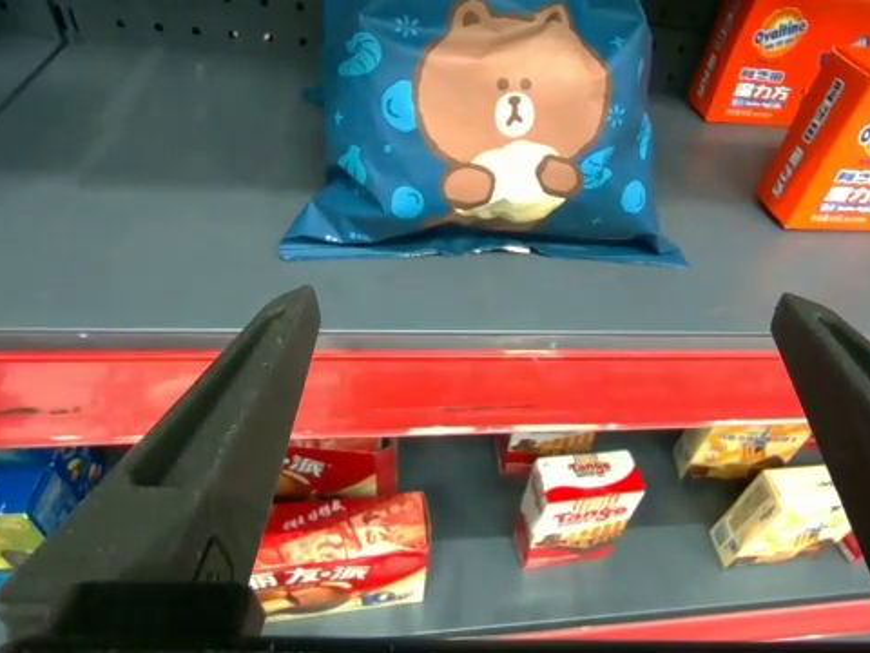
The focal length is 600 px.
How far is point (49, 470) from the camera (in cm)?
49.9
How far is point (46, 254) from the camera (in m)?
0.272
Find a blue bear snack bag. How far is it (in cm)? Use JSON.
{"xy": [488, 126], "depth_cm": 28.2}
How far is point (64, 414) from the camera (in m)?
0.242
